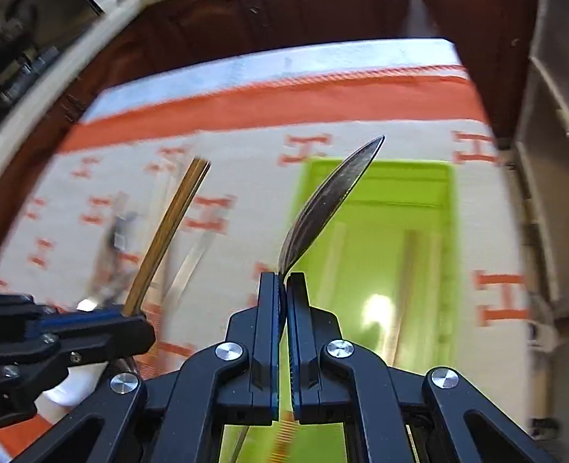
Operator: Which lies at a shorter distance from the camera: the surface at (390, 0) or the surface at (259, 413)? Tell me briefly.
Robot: Closer: the surface at (259, 413)
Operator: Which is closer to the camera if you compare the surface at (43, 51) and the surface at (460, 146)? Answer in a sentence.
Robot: The surface at (460, 146) is in front.
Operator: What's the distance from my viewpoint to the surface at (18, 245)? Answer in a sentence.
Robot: It's 38.7 cm away.
